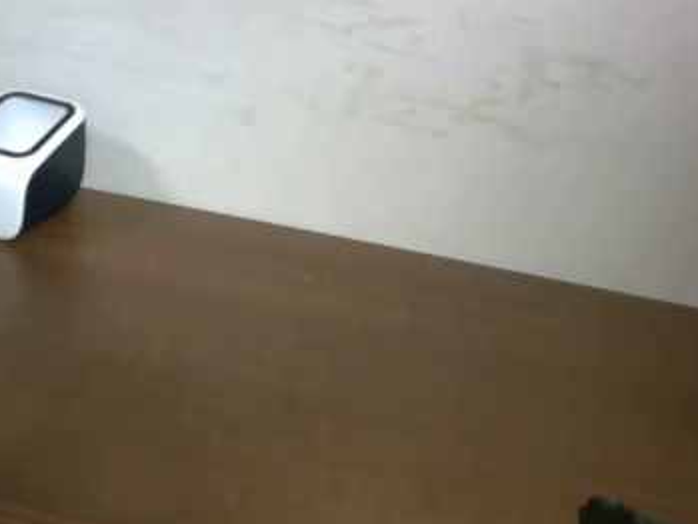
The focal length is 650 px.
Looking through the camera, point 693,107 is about 0.60 meters away.
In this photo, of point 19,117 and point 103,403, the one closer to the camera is point 103,403.
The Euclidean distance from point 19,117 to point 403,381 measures 0.38 meters.
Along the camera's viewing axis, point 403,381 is 0.45 meters out.
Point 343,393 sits 0.42 meters from the camera.
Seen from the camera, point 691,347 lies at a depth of 0.59 meters.
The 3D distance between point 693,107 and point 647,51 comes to 0.06 meters.
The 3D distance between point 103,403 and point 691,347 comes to 0.49 meters.
